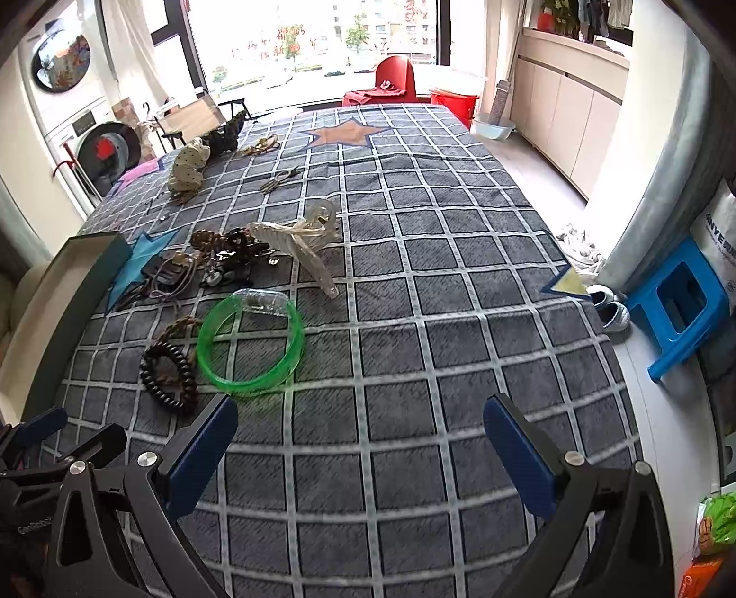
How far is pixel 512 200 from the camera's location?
0.27 metres

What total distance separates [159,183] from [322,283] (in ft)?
1.41

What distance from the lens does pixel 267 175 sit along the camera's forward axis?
32.7 cm

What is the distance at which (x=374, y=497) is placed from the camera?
126mm

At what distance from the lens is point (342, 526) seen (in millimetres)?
116

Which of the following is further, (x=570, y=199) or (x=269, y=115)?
(x=269, y=115)

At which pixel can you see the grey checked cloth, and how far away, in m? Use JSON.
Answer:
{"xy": [415, 360], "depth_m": 0.173}

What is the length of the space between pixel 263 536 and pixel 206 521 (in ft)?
0.13

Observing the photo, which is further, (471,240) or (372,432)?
(471,240)

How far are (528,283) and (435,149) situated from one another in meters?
0.24

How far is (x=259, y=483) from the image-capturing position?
0.13 m

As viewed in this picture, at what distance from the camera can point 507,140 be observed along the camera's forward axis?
1630 mm

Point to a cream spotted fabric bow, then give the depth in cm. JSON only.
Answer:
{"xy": [190, 168], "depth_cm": 32.6}

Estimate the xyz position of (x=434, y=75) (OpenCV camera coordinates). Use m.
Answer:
(0.433, -1.429, 1.420)

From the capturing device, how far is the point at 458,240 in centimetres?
23.6

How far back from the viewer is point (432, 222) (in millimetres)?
249

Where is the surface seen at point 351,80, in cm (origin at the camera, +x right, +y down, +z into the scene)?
(-10.9, -163.3, 171.9)

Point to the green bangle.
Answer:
(250, 346)

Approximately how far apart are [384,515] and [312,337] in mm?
118

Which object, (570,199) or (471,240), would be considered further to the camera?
(570,199)

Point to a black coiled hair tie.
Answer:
(169,374)
